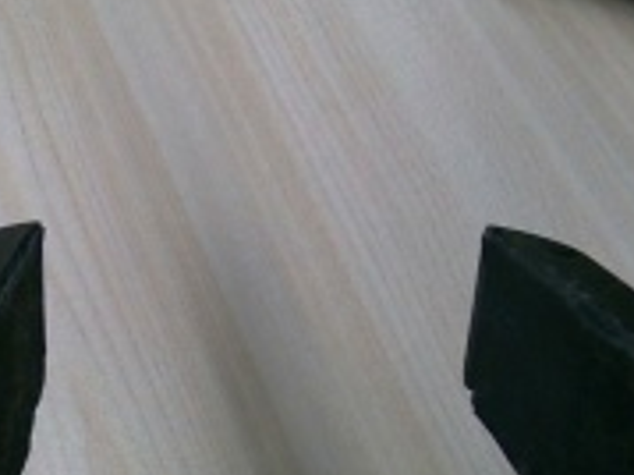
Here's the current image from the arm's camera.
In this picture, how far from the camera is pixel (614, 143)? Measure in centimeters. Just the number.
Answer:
19.0
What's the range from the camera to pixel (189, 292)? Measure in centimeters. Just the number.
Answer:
17.3
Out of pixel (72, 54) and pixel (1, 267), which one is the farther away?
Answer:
pixel (72, 54)
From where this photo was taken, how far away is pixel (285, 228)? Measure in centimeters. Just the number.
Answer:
17.9
